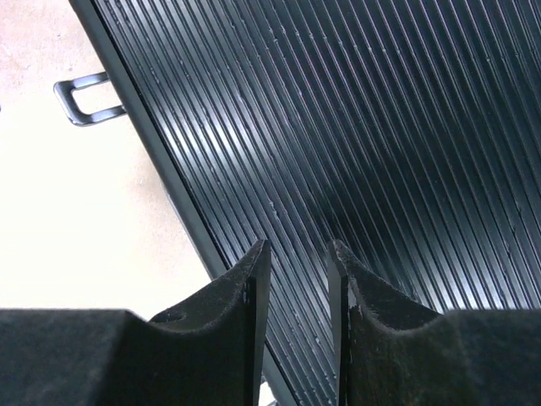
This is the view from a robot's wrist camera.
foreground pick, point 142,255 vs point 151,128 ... point 151,128
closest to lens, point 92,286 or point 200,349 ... point 200,349
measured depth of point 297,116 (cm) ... 16.5
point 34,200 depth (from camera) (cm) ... 30.1
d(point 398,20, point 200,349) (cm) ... 14.8
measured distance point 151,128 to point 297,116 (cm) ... 7.4
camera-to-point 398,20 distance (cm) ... 14.6
